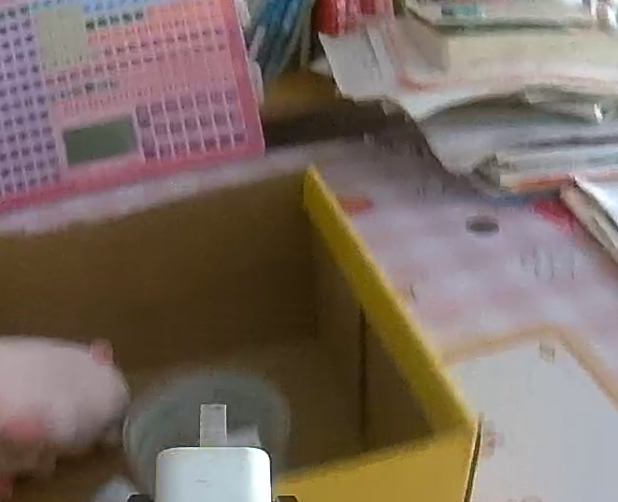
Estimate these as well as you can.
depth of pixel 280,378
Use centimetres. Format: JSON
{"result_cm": 43.1}
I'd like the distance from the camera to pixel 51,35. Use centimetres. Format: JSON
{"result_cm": 65.0}
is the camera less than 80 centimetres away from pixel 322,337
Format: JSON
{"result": true}
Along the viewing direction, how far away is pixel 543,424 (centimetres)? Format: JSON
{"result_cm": 38.9}
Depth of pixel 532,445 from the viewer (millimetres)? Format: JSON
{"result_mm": 376}
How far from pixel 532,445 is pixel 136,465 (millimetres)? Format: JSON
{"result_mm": 220}
